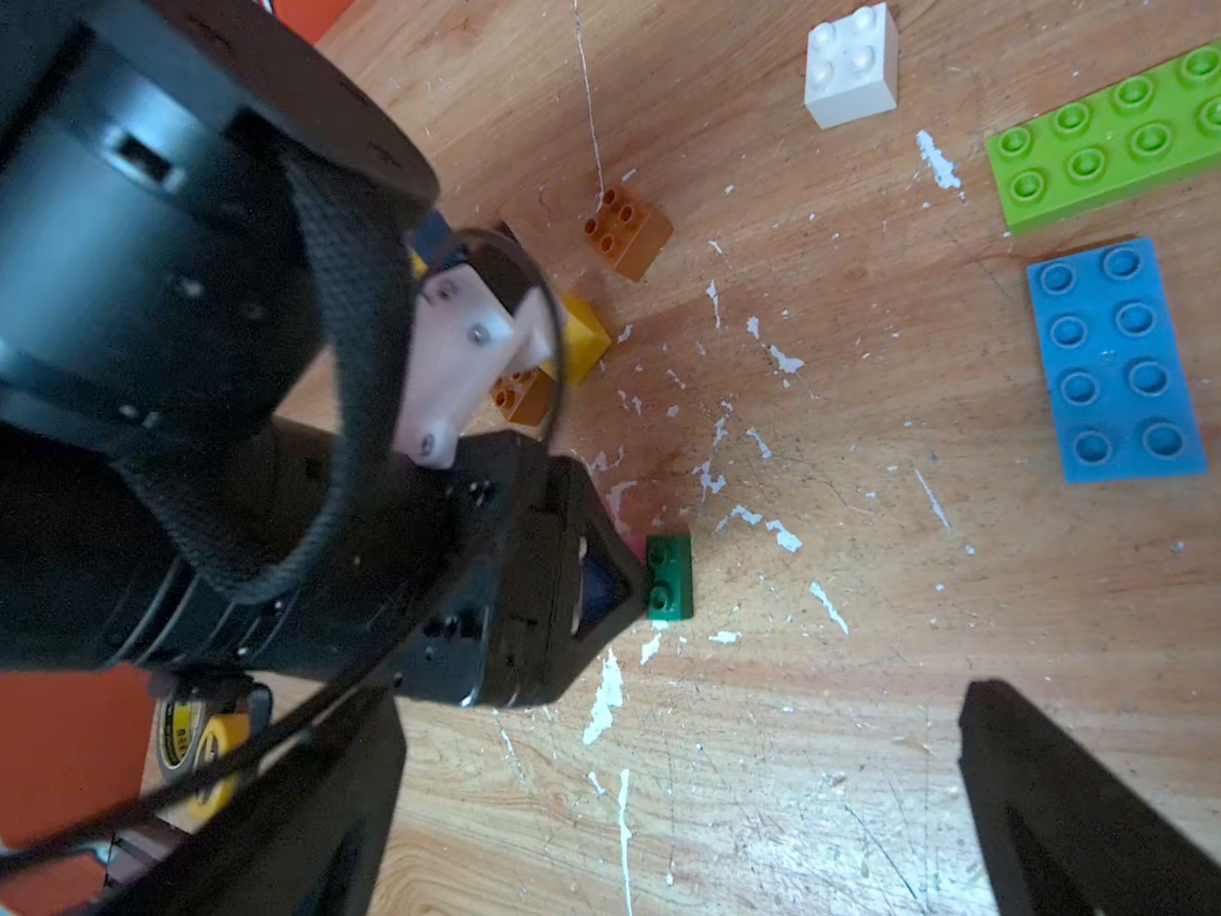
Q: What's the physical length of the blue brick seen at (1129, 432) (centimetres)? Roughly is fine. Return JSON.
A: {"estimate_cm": 6}
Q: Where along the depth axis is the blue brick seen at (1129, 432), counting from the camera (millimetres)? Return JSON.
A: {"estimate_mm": 166}
